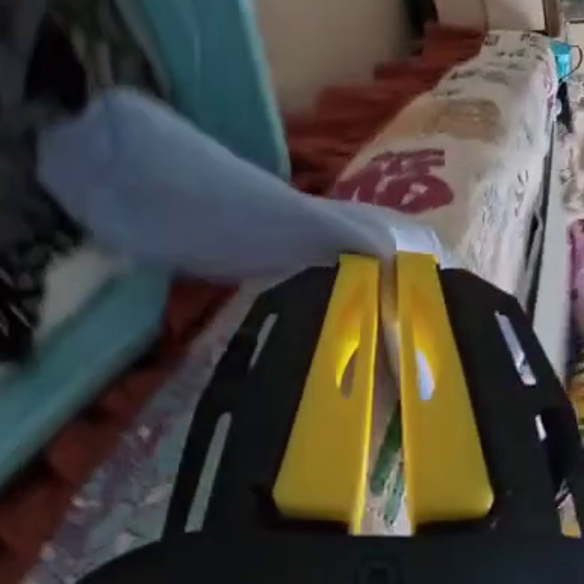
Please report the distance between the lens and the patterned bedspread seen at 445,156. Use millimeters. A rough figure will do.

Around 443 mm.

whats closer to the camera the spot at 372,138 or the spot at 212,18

The spot at 212,18 is closer.

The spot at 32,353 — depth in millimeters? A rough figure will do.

The camera is 343 mm from the spot at 32,353.

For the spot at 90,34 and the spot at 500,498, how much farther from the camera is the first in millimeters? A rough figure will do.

Something like 358 mm.

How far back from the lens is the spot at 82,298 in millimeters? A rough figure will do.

I'd estimate 390 mm.

